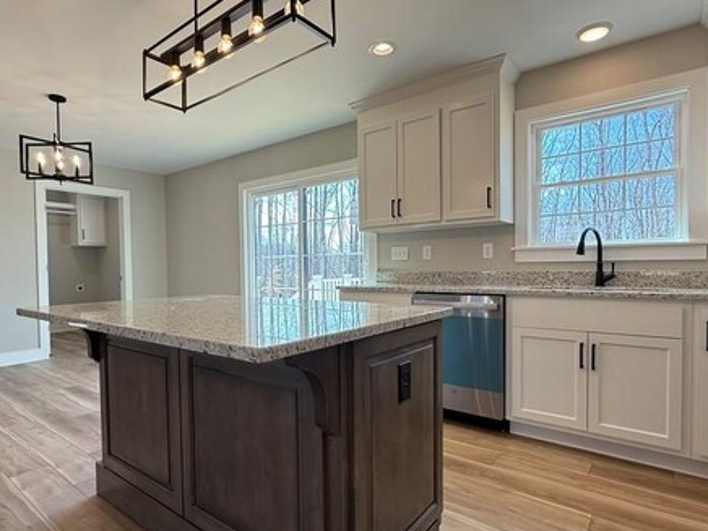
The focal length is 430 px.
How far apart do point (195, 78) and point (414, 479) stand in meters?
2.97

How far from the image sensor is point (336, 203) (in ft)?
14.3

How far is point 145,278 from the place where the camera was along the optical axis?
5938 millimetres

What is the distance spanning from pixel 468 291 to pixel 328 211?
80.4 inches

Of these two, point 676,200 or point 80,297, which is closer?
point 676,200

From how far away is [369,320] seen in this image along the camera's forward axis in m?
1.21

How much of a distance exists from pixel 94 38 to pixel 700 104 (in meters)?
3.56

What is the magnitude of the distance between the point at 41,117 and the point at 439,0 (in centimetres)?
361

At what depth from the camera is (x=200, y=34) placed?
1.69 m

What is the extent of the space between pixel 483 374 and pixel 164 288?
502 cm

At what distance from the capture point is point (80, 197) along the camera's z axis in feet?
22.1

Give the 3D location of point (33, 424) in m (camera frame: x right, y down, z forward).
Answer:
(-2.23, 1.11, 2.80)

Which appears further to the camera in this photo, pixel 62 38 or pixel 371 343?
pixel 62 38

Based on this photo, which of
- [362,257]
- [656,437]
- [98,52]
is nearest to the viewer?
[656,437]

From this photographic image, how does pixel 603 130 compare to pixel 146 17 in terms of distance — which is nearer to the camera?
pixel 146 17

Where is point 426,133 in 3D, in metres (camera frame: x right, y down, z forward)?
(0.53, -0.98, 3.27)

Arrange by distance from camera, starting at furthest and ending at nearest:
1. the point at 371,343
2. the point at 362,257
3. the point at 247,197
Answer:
the point at 247,197 > the point at 362,257 > the point at 371,343

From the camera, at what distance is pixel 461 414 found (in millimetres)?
2960

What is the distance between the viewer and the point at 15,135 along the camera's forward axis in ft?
14.0

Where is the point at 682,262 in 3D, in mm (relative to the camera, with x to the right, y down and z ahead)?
(1945, -13, 2637)

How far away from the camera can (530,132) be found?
3137mm

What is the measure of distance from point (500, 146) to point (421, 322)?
2.05 m

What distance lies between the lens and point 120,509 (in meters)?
1.82
